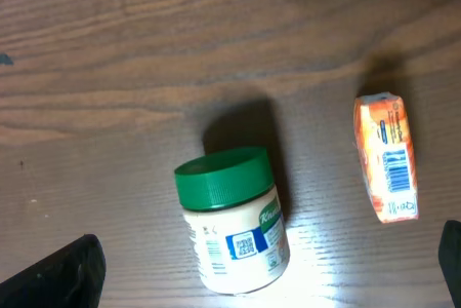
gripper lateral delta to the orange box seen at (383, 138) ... right 0.07 meters
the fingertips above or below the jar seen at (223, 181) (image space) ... below
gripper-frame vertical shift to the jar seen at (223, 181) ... down 0.04 meters
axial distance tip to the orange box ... 0.10 meters
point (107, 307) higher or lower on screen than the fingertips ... lower
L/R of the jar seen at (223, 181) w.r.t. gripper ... left
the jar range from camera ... 0.20 meters
